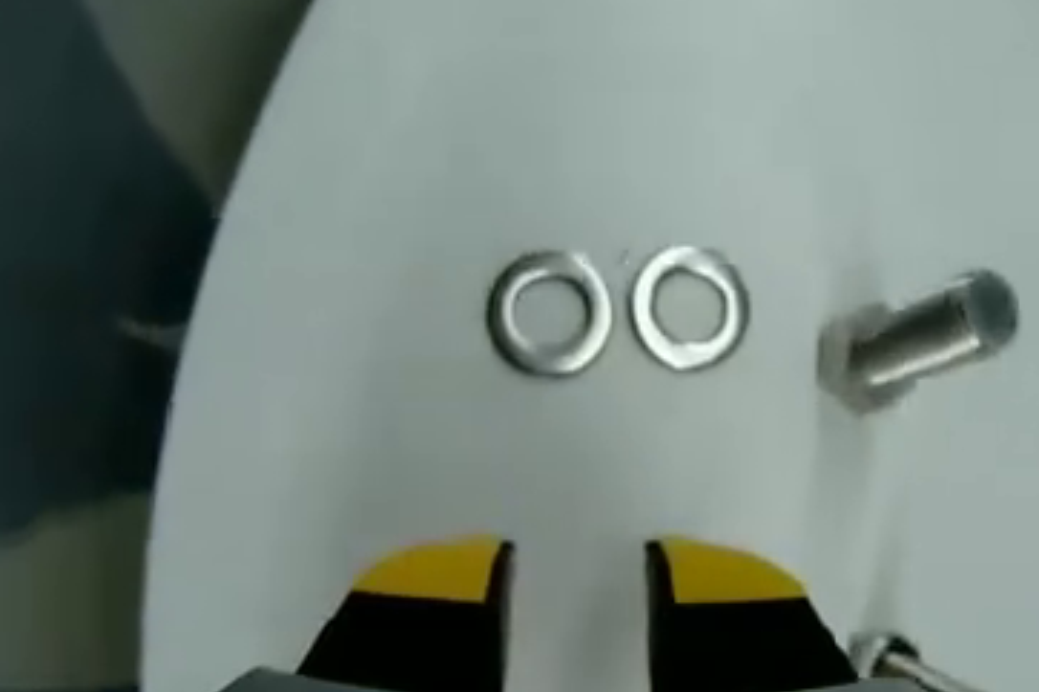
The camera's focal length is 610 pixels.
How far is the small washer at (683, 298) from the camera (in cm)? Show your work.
True size: about 3.5 cm
Opposite edges: (660, 251), (714, 359)
Size in pixels = sqrt((714 - 660)^2 + (359 - 251)^2) = 121 px
Distance = focal length * true size / size in pixels = 610 * 3.5 / 121 = 17.6 cm
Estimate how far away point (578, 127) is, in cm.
19.2
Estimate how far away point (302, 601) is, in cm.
14.9
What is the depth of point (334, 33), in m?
0.207
